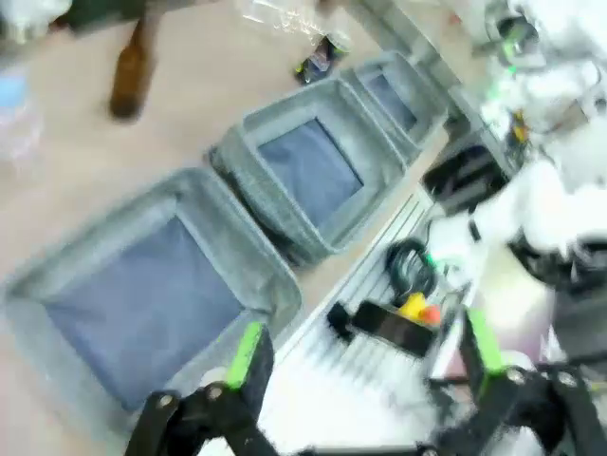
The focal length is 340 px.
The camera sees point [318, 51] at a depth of 58.6 centimeters.
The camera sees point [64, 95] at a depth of 38.1 centimeters.
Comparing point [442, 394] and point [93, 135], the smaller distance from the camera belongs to point [93, 135].
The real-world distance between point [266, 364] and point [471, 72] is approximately 207.2 centimeters.
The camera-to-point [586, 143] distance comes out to 229.9 centimeters.
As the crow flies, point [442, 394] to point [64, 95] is 97.3 centimeters.
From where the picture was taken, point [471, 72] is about 166.9 centimeters away.
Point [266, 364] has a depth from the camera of 12.3 centimeters.
